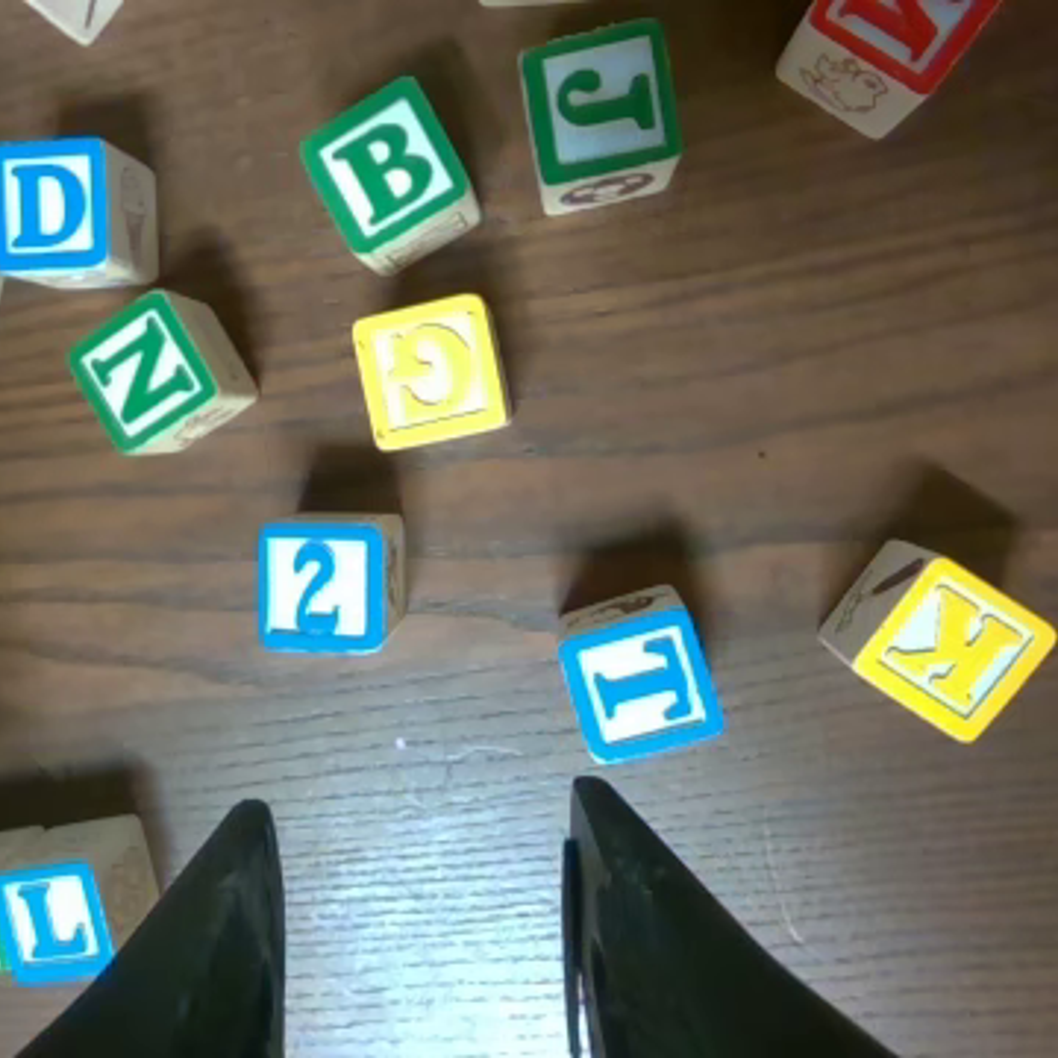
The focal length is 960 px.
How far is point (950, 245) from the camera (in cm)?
21.9
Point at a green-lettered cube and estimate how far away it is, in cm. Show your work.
Pixel: (383, 163)
Endpoints: (329, 213), (450, 146)
Span in the image = √((450 - 329)² + (213 - 146)²) = 138 px
Actual span ≈ 3.0 cm
Distance from the camera = focal length · actual span / span in the image = 960 · 3.0 / 138 = 20.9 cm
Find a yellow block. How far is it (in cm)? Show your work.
Pixel: (427, 342)
Endpoints: (415, 306), (446, 440)
Span in the image = √((446 - 415)² + (440 - 306)²) = 138 px
Actual span ≈ 3.1 cm
Distance from the camera = focal length · actual span / span in the image = 960 · 3.1 / 138 = 21.6 cm
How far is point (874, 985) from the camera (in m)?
0.24
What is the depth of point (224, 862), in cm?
7.6
